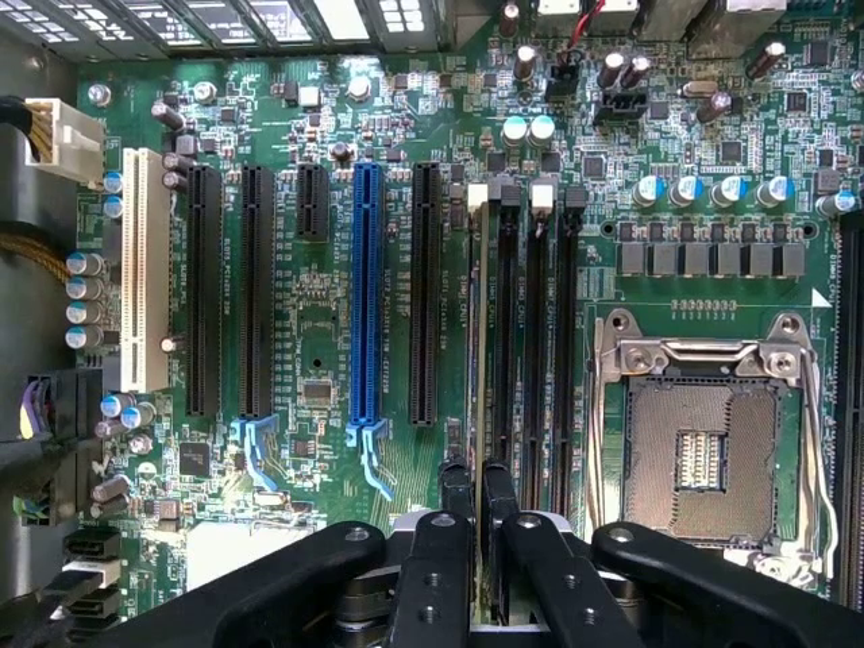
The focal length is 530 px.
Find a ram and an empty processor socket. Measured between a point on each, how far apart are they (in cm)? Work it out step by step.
Ram: at (475, 338), depth ~ 18.7 cm
Empty processor socket: at (695, 452), depth ~ 18.1 cm
Offset in the image plane ~ 8.5 cm
Depth offset = 18.7 - 18.1 = 0.6 cm
Total distance = sqrt(offset in the image plane**2 + depth offset**2) = sqrt(8.5**2 + 0.6**2) = 8.5 cm
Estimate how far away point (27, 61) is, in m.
0.189
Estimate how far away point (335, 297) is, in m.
0.194
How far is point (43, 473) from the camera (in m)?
0.150
